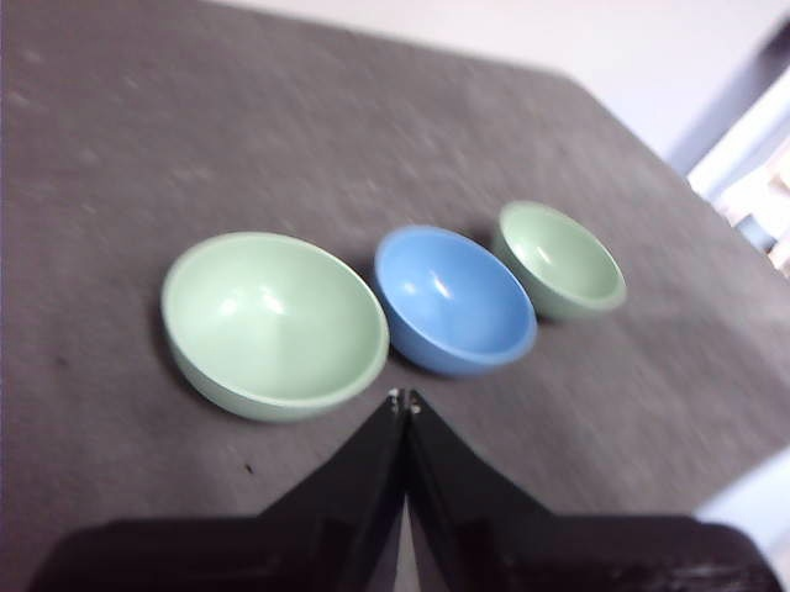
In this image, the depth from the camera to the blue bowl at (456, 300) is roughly 49.0 centimetres.
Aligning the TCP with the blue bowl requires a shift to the right.
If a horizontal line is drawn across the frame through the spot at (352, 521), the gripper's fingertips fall above it.
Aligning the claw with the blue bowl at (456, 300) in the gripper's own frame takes 4.5 centimetres to the right and 10.3 centimetres down.
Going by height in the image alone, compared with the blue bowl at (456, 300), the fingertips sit lower.
